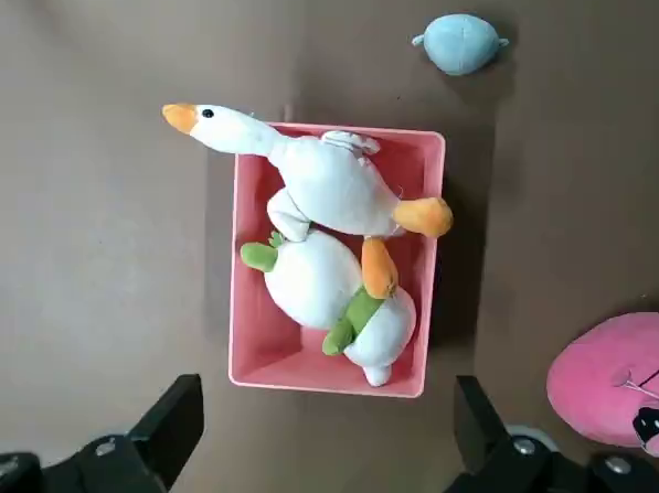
Input: Could you estimate how far the white plush goose doll seen at (335, 189) is from the fingertips of the gripper? Use centimetres.
Output: 35.0
